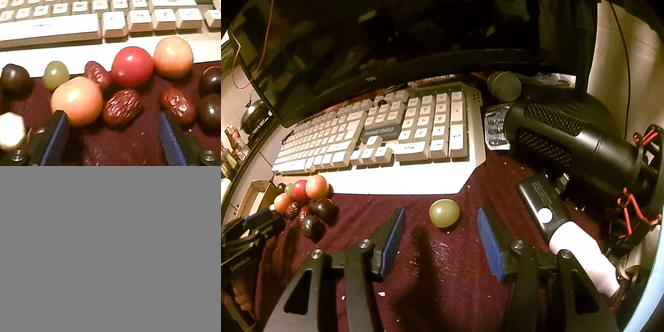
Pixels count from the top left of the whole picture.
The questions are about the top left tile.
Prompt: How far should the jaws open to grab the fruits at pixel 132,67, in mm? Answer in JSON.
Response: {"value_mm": 30}

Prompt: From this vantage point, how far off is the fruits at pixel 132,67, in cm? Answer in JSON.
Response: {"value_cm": 14.7}

